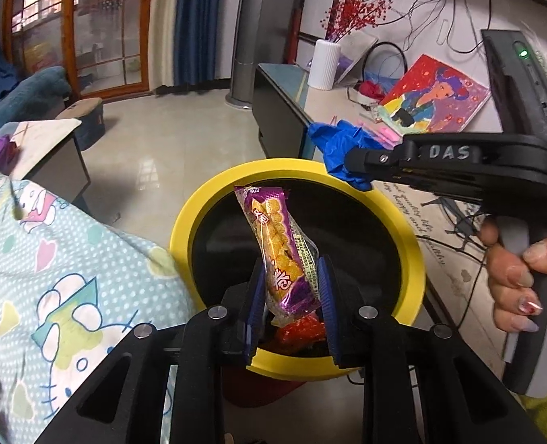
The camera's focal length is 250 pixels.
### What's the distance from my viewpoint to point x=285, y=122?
0.788 m

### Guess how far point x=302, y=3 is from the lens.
1.226 m

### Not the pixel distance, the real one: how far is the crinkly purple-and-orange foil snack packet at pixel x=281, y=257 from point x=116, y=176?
1.207 m

